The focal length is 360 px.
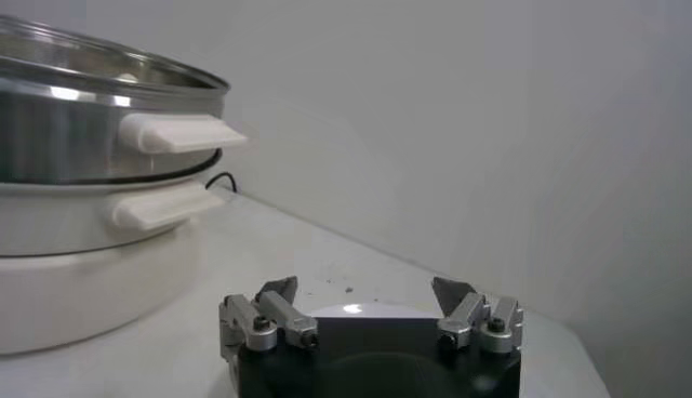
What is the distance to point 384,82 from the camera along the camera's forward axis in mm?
544

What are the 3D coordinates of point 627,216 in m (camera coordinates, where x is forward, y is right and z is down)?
(0.474, 0.375, 0.022)

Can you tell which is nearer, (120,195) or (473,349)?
(473,349)

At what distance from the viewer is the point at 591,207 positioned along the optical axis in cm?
48.5

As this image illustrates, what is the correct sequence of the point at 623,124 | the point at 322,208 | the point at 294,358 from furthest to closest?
1. the point at 322,208
2. the point at 623,124
3. the point at 294,358

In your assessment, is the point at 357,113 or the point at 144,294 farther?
the point at 357,113

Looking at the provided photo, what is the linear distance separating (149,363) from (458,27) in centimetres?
53.4

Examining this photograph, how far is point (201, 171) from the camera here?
0.318 metres

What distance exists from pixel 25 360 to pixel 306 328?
0.897ft

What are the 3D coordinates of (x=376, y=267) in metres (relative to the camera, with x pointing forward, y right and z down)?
(0.557, 0.042, 0.106)

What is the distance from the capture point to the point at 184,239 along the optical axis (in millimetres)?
346

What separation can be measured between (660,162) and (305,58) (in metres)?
0.519

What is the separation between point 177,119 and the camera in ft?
0.858

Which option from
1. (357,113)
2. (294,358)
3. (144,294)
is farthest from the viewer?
(357,113)

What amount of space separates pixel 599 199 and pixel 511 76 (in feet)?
0.678

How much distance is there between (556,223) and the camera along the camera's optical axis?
50.5 centimetres

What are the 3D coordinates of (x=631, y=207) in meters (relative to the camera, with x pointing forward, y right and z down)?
(0.469, 0.377, 0.009)

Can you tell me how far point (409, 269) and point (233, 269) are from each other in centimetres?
27.9

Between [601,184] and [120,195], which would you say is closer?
[120,195]

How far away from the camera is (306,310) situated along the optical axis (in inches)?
16.38

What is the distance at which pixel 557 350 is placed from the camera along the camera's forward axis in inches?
18.68

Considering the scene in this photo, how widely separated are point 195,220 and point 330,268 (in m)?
0.216

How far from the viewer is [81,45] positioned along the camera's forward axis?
415 mm
